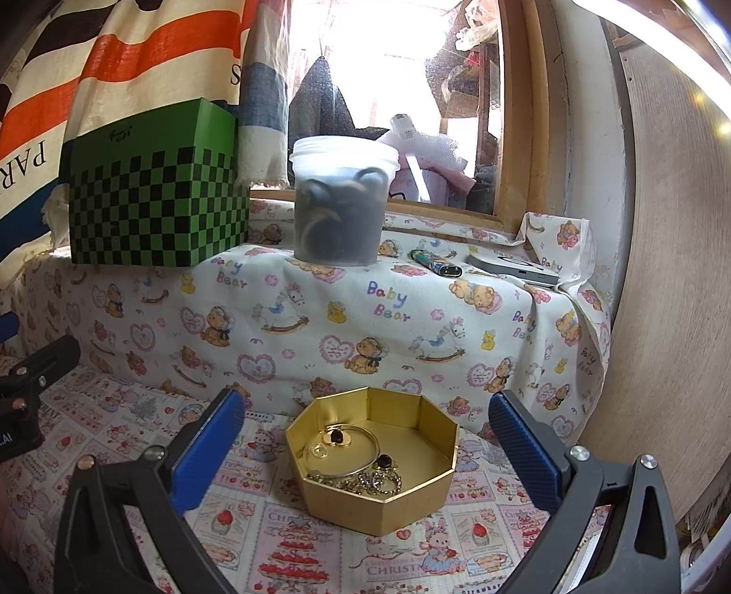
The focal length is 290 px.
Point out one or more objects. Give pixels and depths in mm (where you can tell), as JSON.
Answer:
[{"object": "gold octagonal box", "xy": [407, 497], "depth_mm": 129}, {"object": "bangle", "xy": [346, 454]}, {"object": "lidded translucent tub", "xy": [344, 209], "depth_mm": 216}]

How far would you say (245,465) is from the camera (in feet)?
0.59

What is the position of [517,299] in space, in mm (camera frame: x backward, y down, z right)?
(-222, 2, 129)

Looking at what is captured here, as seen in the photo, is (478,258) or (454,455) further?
(478,258)

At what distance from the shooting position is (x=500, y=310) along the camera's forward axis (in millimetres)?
221

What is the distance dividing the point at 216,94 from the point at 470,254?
0.36 m

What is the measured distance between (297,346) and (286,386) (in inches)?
1.65

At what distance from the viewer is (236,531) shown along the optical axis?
0.397ft

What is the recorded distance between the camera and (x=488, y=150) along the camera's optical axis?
780 millimetres

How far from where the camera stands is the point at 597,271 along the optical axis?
25.0 centimetres

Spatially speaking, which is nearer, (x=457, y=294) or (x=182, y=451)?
(x=182, y=451)

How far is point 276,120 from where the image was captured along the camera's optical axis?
0.730ft

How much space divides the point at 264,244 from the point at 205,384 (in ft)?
0.53

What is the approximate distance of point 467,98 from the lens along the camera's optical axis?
0.90 meters

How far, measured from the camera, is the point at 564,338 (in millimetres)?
228

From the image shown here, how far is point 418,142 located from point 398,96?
0.59 m

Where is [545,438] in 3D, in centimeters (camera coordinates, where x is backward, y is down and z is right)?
(-6.8, 4.3, 5.5)
